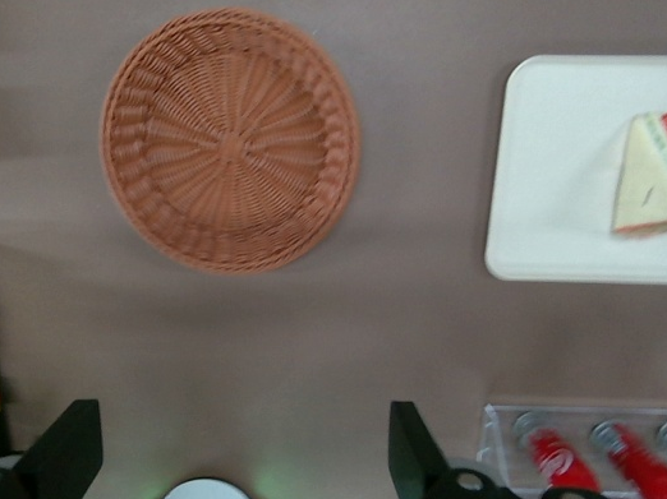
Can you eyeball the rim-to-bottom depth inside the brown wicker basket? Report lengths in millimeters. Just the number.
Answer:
48
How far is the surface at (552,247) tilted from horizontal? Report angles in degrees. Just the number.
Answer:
0
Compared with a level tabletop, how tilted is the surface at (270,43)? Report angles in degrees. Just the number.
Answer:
62
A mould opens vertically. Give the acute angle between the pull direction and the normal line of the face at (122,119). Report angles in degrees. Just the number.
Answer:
56
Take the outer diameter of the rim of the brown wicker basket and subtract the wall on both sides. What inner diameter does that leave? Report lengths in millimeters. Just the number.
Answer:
276
